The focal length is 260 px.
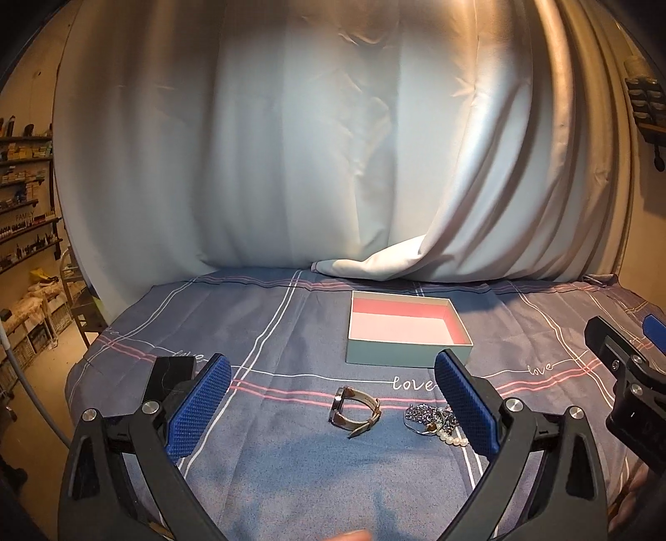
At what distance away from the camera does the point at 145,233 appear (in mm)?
496

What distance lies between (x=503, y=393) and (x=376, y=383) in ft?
0.64

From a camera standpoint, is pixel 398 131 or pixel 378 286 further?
pixel 378 286

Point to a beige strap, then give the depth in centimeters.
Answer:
(354,411), 28.6 centimeters

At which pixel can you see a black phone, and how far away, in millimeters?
(170,374), 304 millimeters

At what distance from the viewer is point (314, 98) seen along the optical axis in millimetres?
393

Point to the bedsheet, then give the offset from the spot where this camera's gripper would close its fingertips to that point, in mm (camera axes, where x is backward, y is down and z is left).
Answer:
(291, 333), offset (-316, 60, 75)

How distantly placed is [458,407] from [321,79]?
0.53 meters

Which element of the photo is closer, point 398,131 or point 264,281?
point 398,131

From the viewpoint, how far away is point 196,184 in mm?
506

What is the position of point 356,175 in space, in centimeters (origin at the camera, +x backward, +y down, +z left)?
(-54.1, -23.5, -5.2)

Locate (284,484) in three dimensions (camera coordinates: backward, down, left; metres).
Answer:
(-0.186, 0.199, 0.048)

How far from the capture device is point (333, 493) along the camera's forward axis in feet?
0.58

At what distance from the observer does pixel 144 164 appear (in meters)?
0.41

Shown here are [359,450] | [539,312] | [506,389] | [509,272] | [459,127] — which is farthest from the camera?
[509,272]

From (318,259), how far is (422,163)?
1.165 ft

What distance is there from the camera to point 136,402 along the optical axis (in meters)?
0.25

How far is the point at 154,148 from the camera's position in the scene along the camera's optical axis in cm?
40.6

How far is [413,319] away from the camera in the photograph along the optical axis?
0.49 meters

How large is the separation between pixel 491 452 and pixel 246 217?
606mm
